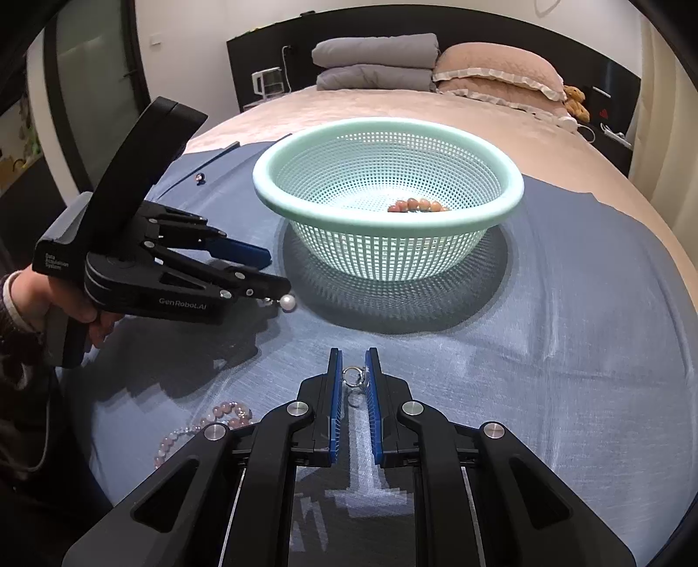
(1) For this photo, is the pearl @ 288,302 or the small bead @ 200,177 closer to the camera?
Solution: The pearl.
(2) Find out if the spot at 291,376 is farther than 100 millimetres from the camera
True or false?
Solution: True.
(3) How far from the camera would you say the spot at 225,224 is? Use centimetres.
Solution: 26.2 centimetres.
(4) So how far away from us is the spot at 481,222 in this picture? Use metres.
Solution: 0.123 metres.
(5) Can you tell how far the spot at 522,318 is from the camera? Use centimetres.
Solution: 16.4 centimetres.
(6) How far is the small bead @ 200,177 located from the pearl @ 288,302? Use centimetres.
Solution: 31.2 centimetres.
